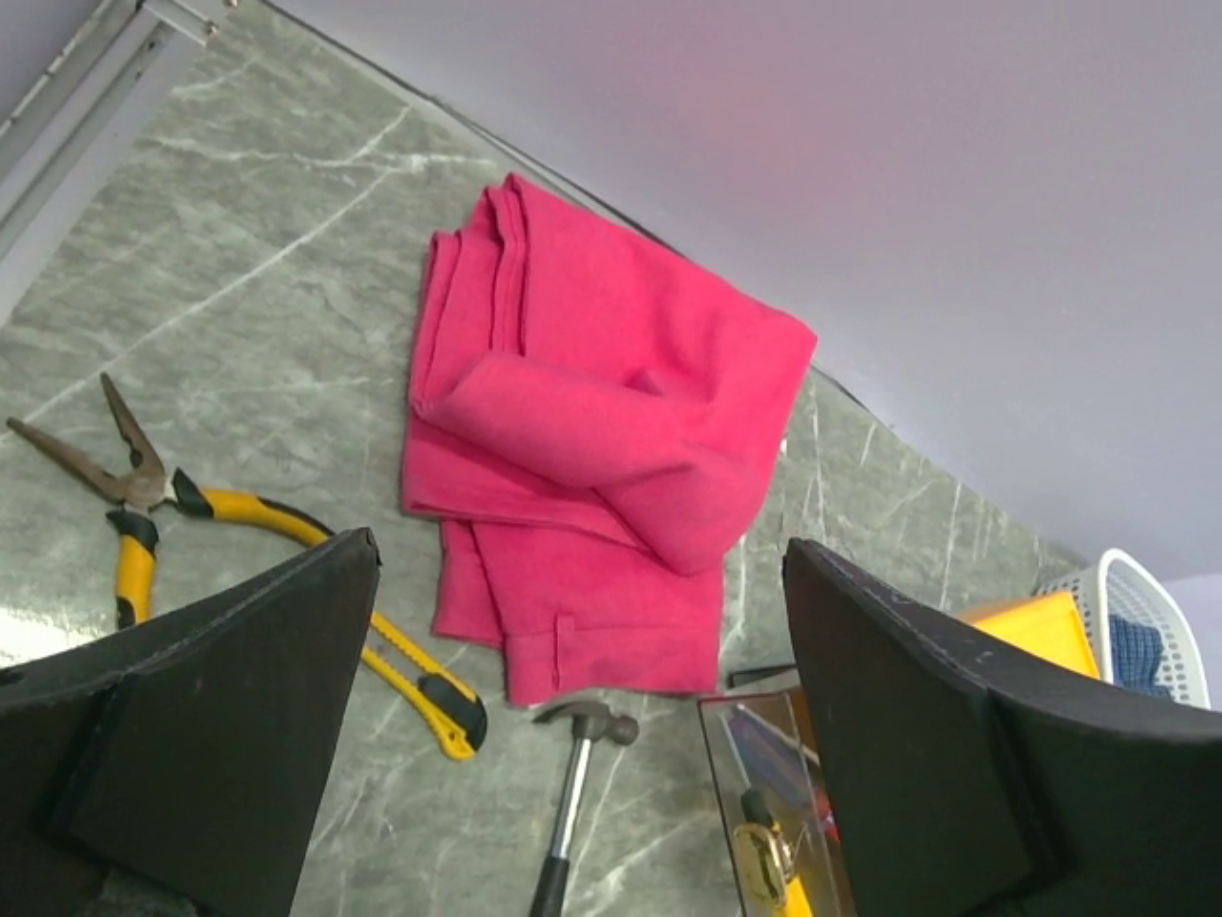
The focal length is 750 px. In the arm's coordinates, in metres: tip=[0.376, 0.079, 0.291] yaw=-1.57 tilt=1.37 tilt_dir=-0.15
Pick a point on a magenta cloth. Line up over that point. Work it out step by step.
Magenta cloth: at (604, 392)
Spot straight below the gripper: (258, 696)
Gap right in the image: about 0.133 m
Gap up in the image: about 0.170 m
Image right, in the arm's axes = (cos(yaw), sin(yaw)) = (cos(-1.57), sin(-1.57)) = (0.001, -1.000)
Image up, in the arm's axes = (-sin(yaw), cos(yaw)) = (1.000, 0.001)
Move = gap right * image right + gap up * image up = 0.133 * (0.001, -1.000) + 0.170 * (1.000, 0.001) = (0.170, -0.133) m
Goal = tip + move = (0.376, 0.079) + (0.170, -0.133) = (0.546, -0.054) m
Length of the move = sqrt(0.170^2 + (-0.133)^2) = 0.216 m
Lined up before moving (within 0.02 m)? 0.216 >= 0.02, so no
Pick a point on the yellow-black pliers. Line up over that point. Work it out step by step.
Yellow-black pliers: at (451, 707)
Spot straight below the gripper: (258, 696)
Gap right in the image: about 0.095 m
Gap up in the image: about 0.003 m
Image right, in the arm's axes = (cos(yaw), sin(yaw)) = (cos(-1.57), sin(-1.57)) = (0.001, -1.000)
Image up, in the arm's axes = (-sin(yaw), cos(yaw)) = (1.000, 0.001)
Move = gap right * image right + gap up * image up = 0.095 * (0.001, -1.000) + 0.003 * (1.000, 0.001) = (0.003, -0.095) m
Goal = tip + move = (0.376, 0.079) + (0.003, -0.095) = (0.379, -0.016) m
Length of the move = sqrt(0.003^2 + (-0.095)^2) = 0.095 m
Lined up before moving (within 0.02 m)? 0.095 >= 0.02, so no
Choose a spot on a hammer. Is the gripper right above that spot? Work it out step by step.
Hammer: at (596, 725)
Spot straight below the gripper: (258, 696)
Gap right in the image: about 0.186 m
Gap up in the image: about 0.000 m
Image right, in the arm's axes = (cos(yaw), sin(yaw)) = (cos(-1.57), sin(-1.57)) = (0.001, -1.000)
Image up, in the arm's axes = (-sin(yaw), cos(yaw)) = (1.000, 0.001)
Move = gap right * image right + gap up * image up = 0.186 * (0.001, -1.000) + 0.000 * (1.000, 0.001) = (0.000, -0.186) m
Goal = tip + move = (0.376, 0.079) + (0.000, -0.186) = (0.376, -0.107) m
Length of the move = sqrt(0.000^2 + (-0.186)^2) = 0.186 m
Lined up (within 0.02 m)? 0.186 >= 0.02, so no
